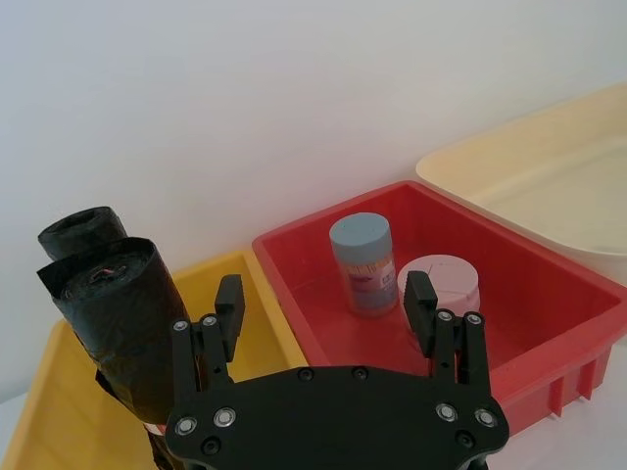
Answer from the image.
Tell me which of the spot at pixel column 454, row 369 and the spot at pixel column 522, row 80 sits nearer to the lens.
The spot at pixel column 454, row 369.
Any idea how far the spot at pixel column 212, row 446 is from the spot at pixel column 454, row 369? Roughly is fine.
0.08 metres.
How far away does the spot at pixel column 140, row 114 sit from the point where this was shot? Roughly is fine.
0.33 metres.
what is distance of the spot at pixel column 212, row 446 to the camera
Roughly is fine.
0.10 metres.
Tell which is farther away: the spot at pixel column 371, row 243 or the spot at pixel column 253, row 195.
The spot at pixel column 253, row 195.
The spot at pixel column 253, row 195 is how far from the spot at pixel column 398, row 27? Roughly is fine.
0.22 metres.
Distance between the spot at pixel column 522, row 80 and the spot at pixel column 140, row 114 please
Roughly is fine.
0.43 metres.
